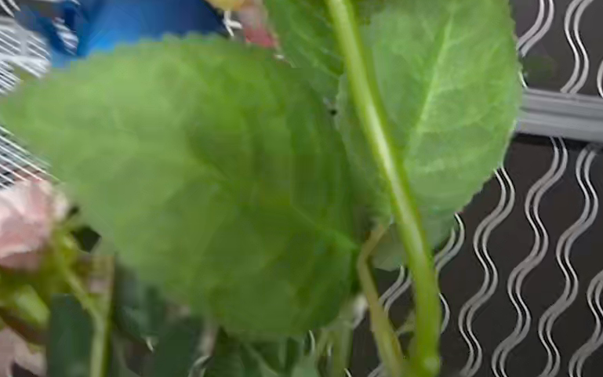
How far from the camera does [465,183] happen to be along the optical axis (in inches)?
3.29

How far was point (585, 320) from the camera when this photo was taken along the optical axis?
497 mm

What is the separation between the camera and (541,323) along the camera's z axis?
50.3cm

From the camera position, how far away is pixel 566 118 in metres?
0.395

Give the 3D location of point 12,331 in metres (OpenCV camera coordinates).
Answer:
(-0.102, 0.047, 0.232)

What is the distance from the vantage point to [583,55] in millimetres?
406

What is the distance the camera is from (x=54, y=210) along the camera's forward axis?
0.228 metres

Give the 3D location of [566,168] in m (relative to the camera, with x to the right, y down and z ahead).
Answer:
(0.242, -0.017, 0.444)

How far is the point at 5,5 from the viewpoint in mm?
443

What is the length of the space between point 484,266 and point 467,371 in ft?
0.355

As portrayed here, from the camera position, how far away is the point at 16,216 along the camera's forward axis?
22.1 centimetres

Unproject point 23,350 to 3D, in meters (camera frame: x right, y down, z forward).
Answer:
(-0.102, 0.055, 0.241)

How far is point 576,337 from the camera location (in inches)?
19.85
